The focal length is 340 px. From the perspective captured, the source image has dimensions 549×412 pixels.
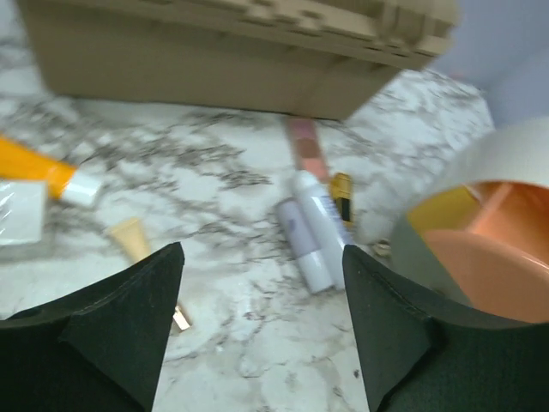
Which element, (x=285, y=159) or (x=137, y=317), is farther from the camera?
(x=285, y=159)

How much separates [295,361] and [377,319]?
31.0 cm

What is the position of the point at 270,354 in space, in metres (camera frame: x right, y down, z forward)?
(-0.007, 0.159, 0.367)

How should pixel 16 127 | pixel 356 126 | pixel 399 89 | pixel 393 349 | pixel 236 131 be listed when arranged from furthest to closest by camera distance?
pixel 399 89 → pixel 356 126 → pixel 236 131 → pixel 16 127 → pixel 393 349

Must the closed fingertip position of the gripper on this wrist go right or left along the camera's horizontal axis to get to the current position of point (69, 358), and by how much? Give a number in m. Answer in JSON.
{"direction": "left", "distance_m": 0.036}

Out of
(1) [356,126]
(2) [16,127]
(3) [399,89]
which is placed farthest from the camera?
(3) [399,89]

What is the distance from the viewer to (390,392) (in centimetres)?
8.7

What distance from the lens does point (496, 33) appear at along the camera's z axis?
657mm

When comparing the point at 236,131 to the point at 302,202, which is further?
the point at 236,131

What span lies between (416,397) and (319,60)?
374 millimetres

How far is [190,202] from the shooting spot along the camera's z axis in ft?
1.281

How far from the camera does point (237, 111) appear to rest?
46.4cm

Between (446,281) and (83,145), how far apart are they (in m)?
0.440

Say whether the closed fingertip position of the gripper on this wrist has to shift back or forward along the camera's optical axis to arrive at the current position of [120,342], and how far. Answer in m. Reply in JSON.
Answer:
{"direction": "back", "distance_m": 0.059}

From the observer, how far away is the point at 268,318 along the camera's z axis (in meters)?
0.380

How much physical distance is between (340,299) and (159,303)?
342 mm

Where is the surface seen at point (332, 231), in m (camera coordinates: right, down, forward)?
(0.067, 0.026, 0.408)

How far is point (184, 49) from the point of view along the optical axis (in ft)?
1.082

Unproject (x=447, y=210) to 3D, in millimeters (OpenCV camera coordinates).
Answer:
(176, 1, 347)

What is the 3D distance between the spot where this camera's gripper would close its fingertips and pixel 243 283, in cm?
24.4

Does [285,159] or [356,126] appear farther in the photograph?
[356,126]

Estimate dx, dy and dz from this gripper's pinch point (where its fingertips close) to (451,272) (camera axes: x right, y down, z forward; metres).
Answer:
(0.152, 0.033, 0.129)

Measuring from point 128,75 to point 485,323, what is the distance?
38.6cm

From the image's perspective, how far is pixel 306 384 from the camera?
372mm

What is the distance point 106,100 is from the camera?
15.41 inches

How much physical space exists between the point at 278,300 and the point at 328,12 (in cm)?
30.5

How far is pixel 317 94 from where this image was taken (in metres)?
0.451
